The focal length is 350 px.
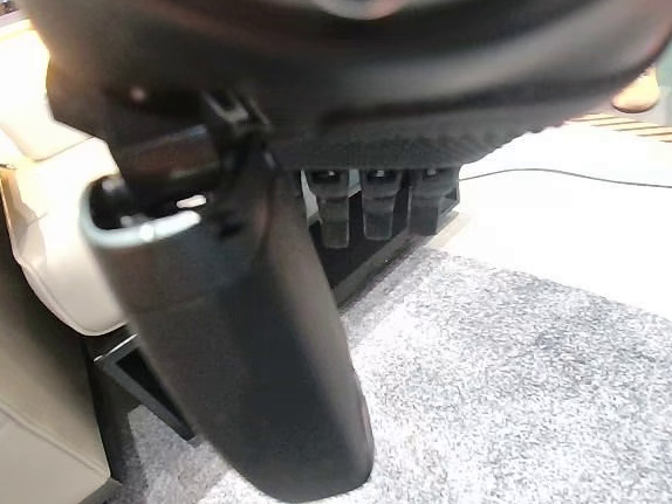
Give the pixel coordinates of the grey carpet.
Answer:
[535,406]

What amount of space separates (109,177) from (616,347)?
1.863 ft

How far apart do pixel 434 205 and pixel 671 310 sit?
0.547 m

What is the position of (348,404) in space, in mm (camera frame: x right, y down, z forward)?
(3, 39, 88)

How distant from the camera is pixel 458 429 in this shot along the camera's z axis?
1.357ft

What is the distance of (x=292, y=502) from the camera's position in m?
0.092

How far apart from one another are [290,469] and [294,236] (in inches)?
2.25

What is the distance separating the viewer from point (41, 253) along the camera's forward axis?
36.0 cm

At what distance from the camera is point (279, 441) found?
0.078 m

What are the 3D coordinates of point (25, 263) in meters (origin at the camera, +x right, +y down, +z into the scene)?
(-0.309, 0.012, 0.355)

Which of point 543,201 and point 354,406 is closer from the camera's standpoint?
point 354,406

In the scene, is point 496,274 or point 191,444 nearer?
point 191,444

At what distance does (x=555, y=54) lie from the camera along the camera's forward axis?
0.165 ft

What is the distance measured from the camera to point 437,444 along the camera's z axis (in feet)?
1.334

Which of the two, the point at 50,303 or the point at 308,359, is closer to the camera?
the point at 308,359

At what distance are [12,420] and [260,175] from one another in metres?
0.436

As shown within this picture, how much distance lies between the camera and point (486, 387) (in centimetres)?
44.5

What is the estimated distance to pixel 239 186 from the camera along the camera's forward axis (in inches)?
2.35
